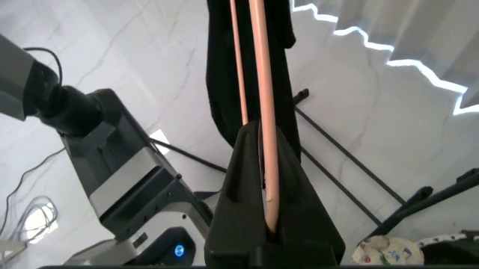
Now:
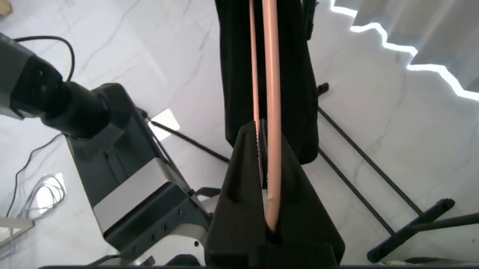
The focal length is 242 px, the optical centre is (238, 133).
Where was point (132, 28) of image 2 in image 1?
[121, 50]
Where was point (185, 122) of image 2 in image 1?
[175, 135]
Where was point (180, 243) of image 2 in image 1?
[170, 217]
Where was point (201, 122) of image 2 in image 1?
[191, 134]
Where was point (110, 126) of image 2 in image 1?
[103, 124]
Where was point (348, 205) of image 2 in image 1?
[335, 200]
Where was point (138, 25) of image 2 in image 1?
[127, 48]
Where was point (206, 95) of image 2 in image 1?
[194, 108]
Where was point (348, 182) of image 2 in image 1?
[333, 179]
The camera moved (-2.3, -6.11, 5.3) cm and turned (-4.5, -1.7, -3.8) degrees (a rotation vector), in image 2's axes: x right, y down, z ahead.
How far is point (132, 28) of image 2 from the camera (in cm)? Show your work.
In image 1: (121, 50)
Lens distortion: small
With the camera's turn undone = (121, 50) rotated by (4.5, 1.7, 3.8) degrees = (133, 22)
Shift in y = 22 - 28 = -6 px, too small to triangulate
Estimated depth: about 168.7 cm
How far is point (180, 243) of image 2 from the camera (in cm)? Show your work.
In image 1: (170, 217)
Lens distortion: small
With the camera's turn undone = (170, 217) rotated by (4.5, 1.7, 3.8) degrees = (175, 191)
Shift in y = 191 - 243 = -52 px
Pixels from centre = 191 - 133 = 58 px
Depth = (focal length * move down - pixels from centre * move ahead) / shift = (242 * (-6.11) - 58 * 5.3) / (-52) = (-1478.62 - 307.4) / (-52) = -1786.02 / (-52) = 34.3 cm
